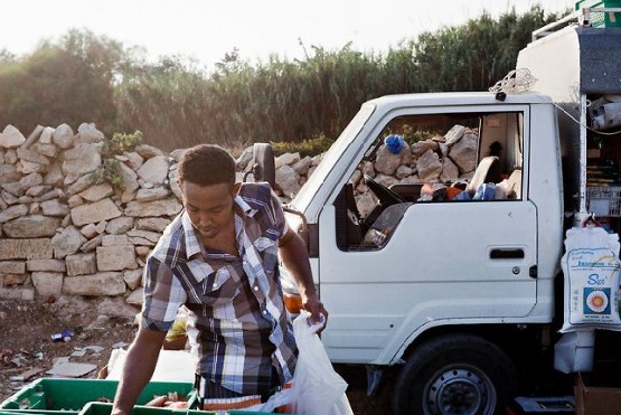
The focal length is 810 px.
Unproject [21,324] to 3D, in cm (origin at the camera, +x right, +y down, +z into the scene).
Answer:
(-324, 132, 895)

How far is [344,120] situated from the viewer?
14135mm

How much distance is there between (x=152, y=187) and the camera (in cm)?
953

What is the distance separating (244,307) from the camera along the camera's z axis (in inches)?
122

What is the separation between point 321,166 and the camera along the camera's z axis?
5233 millimetres

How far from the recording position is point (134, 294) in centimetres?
925

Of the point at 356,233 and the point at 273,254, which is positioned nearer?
the point at 273,254

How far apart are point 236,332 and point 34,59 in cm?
1673

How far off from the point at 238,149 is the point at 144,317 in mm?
10228

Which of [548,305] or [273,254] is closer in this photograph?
[273,254]

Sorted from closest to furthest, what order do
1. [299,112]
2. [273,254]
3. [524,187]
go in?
[273,254], [524,187], [299,112]

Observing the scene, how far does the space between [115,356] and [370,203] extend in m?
3.63

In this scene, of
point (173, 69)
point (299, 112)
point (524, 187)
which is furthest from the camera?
point (173, 69)

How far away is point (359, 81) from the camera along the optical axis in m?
14.4

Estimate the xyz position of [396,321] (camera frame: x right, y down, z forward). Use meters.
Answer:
(0.54, 0.72, 5.03)

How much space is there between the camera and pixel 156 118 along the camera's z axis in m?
15.5

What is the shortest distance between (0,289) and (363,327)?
19.5 feet

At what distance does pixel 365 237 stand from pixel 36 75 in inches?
561

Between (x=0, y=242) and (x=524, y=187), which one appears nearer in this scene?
(x=524, y=187)

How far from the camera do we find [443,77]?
46.8ft

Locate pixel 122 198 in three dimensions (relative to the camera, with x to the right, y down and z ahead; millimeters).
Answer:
(-2219, -104, 9494)

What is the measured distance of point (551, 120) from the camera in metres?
4.99

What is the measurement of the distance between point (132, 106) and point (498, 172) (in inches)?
451
